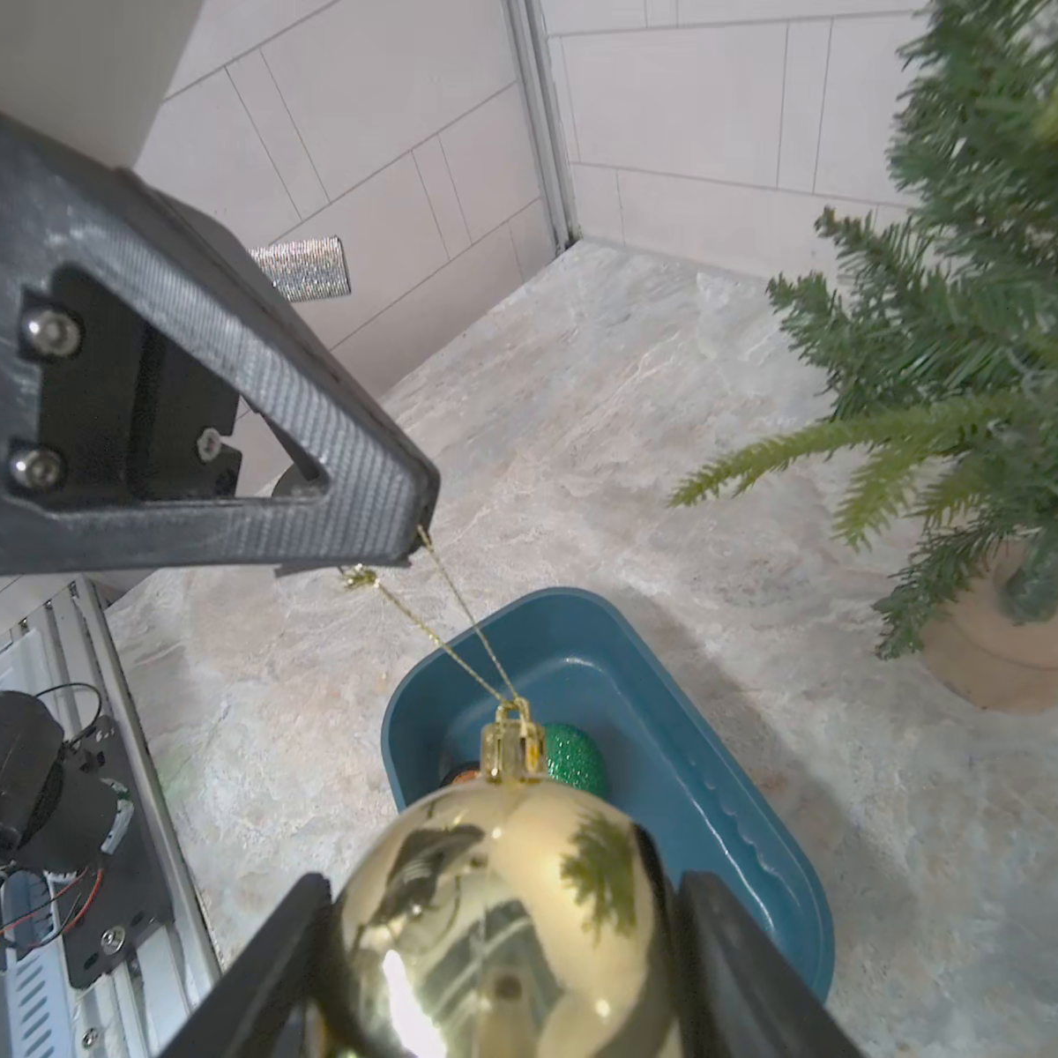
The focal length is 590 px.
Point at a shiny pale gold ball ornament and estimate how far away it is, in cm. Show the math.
Pixel: (495, 923)
Opposite edges: (351, 878), (653, 878)
Size in pixels = 653 - 351 = 302 px
Real size: about 4.6 cm
Depth = focal length * real size / size in pixels = 590 * 4.6 / 302 = 9.0 cm
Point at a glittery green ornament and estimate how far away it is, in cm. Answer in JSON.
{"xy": [570, 751], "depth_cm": 33.9}
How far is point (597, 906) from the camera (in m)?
0.08
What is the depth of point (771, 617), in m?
0.41
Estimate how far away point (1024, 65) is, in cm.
18.1
